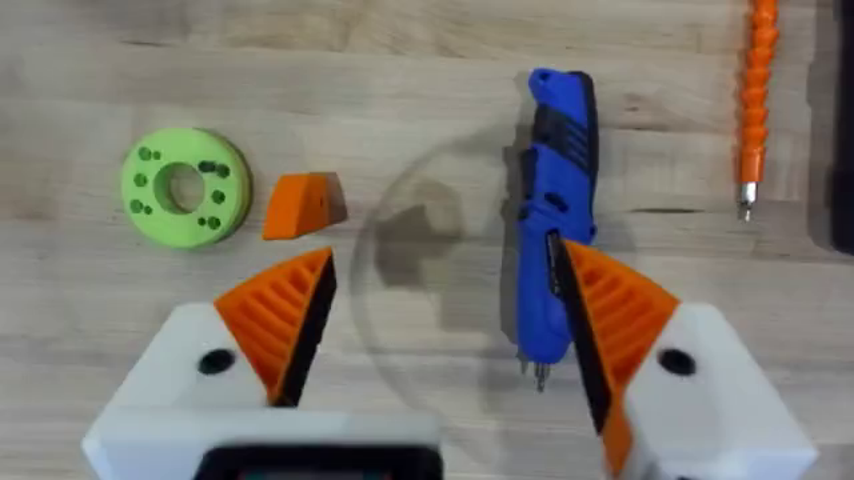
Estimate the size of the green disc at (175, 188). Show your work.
Actual size ≈ 9.1 cm
Edge pixels: (122, 188), (250, 188)
Size in the image = 250 - 122 = 128 px
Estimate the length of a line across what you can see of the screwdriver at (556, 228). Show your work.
Actual size ≈ 20.2 cm
Edge pixels: (551, 365), (563, 72)
Size in the image = √((563 - 551)² + (365 - 72)²) = 293 px
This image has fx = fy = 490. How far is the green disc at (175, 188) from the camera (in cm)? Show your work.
Depth = focal length · actual size / size in the image = 490 · 9.1 / 128 = 34.8 cm
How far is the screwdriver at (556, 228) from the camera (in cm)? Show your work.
Depth = focal length · actual size / size in the image = 490 · 20.2 / 293 = 33.8 cm
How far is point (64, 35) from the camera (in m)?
0.363
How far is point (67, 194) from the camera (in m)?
0.375
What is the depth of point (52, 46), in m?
0.364
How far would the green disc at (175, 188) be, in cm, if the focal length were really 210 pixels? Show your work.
Depth = focal length · actual size / size in the image = 210 · 9.1 / 128 = 14.9 cm
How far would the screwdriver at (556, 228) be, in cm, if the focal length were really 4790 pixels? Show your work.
Depth = focal length · actual size / size in the image = 4790 · 20.2 / 293 = 330.2 cm
